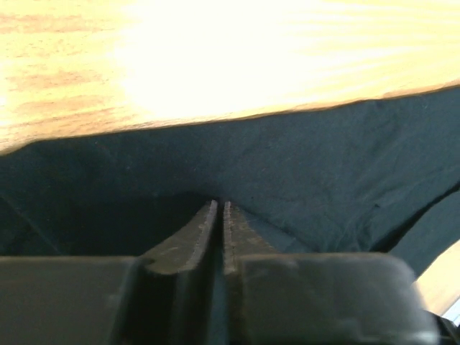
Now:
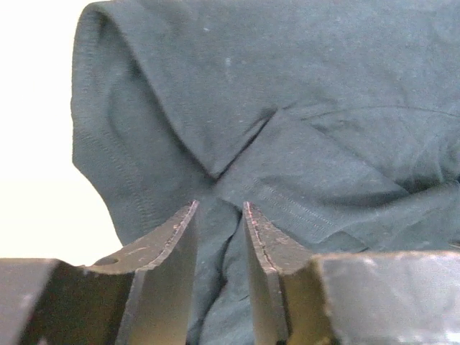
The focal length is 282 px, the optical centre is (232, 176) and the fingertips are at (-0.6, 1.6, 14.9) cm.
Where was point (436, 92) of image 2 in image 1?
[352, 186]
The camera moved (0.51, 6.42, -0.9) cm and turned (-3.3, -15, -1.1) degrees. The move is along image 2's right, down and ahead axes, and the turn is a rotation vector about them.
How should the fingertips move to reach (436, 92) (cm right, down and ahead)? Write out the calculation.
Same point in image 1: (352, 186)
Lens distortion: small
With the camera's turn undone = (352, 186) rotated by (3.3, 15, 1.1) degrees = (453, 173)
Disparity in y = 173 - 92 = 81 px
Pixels from centre = 173 - 176 = -3 px
Depth = (focal length · move down - pixels from centre · move ahead) / disparity = (282 · 6.42 - (-3) · (-0.9)) / 81 = (1810.44 - 2.7) / 81 = 1807.74 / 81 = 22.3 cm
Right of the camera ≈ 16.4 cm
Down from the camera ≈ -6.8 cm
Offset = (right, down, depth) - fingertips = (16.4, -6.8, 22.3) - (-0.6, 1.6, 14.9) = (17.0, -8.4, 7.4) cm
Would closing now pinch that exact spot? no
